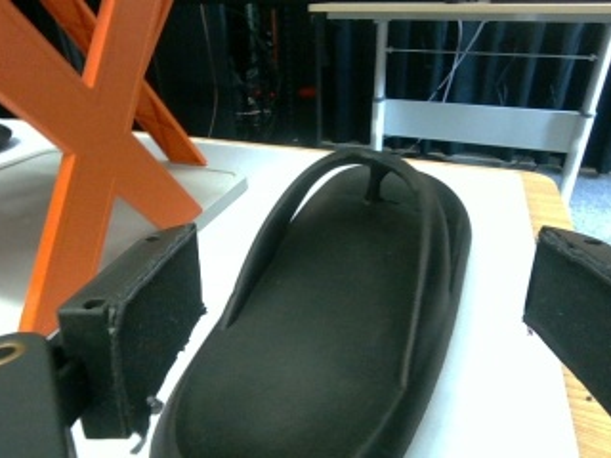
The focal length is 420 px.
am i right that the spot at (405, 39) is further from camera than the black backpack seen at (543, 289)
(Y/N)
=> Not visible.
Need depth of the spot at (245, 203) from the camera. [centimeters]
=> 34.5 cm.
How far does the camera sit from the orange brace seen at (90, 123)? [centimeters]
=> 20.1 cm.
